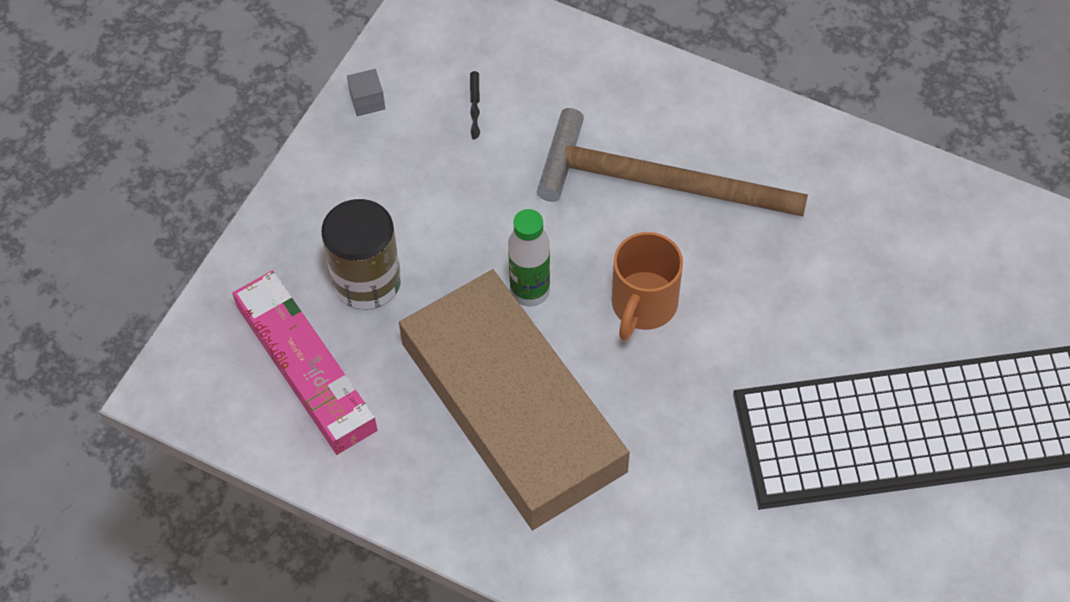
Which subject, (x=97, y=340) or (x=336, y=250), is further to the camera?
(x=97, y=340)

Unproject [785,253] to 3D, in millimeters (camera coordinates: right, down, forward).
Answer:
(271, -51, 1890)

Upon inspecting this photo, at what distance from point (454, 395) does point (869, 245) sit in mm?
490

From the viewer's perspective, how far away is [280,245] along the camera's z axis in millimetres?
1902

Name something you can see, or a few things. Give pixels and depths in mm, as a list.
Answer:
- block [366, 92]: 1960 mm

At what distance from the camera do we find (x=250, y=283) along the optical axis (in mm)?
1838

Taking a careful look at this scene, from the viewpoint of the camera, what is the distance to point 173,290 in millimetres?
2649

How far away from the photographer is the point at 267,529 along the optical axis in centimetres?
245.5

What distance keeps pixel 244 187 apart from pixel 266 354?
950mm

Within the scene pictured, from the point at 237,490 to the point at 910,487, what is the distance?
109.1 centimetres

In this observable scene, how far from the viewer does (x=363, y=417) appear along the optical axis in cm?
176.0

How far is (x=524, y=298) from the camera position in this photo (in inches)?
72.66

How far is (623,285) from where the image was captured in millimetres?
1787

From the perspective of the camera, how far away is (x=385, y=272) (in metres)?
1.811

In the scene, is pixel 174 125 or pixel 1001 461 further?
pixel 174 125

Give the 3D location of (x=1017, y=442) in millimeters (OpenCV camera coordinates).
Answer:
(486, 143, 1759)

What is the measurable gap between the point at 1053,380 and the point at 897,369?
15.9 cm

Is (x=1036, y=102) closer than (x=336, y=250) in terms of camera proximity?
No
